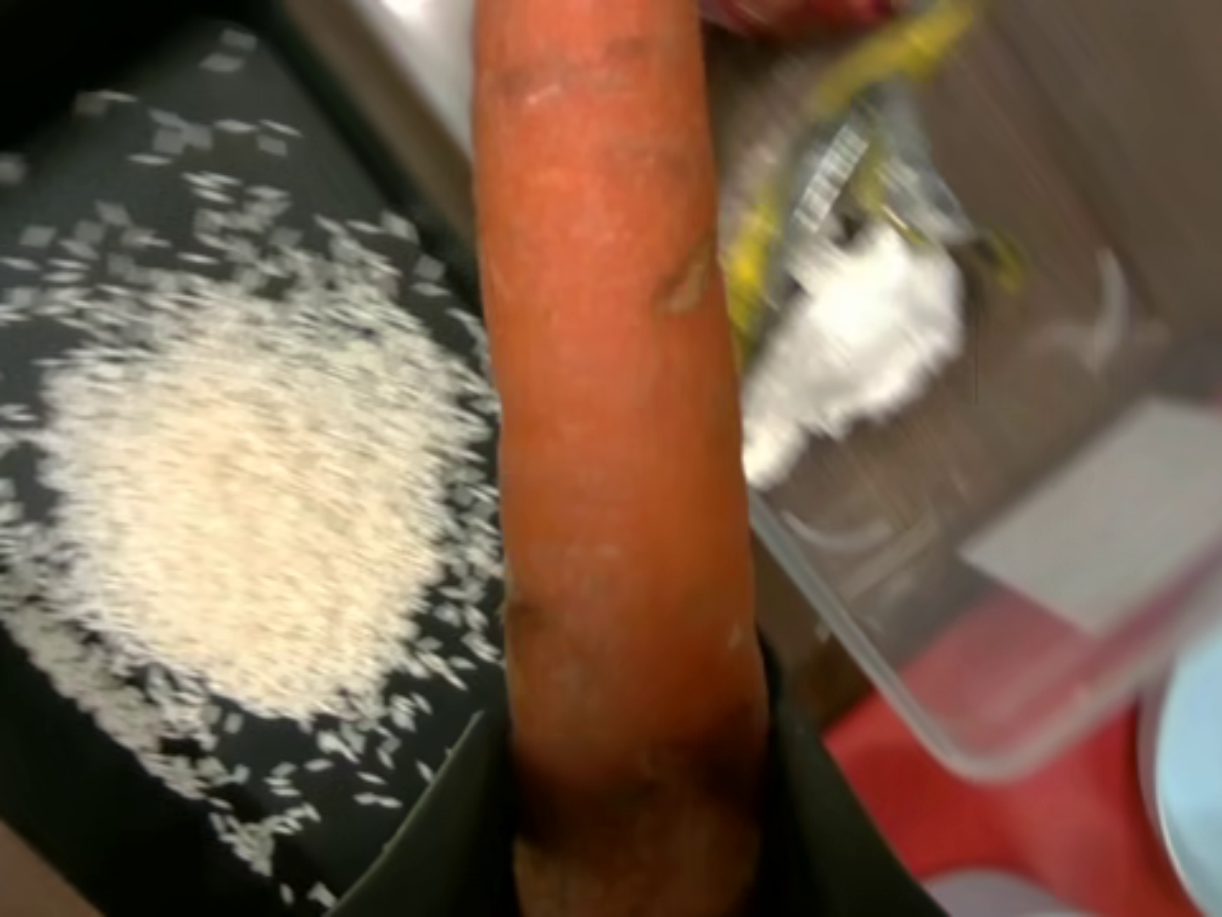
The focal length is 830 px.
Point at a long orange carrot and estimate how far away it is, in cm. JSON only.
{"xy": [637, 678], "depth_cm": 7.5}
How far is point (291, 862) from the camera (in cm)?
26.3
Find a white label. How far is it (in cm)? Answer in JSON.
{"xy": [1182, 472], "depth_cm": 23.1}
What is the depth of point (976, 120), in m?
0.27
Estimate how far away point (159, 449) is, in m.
0.24
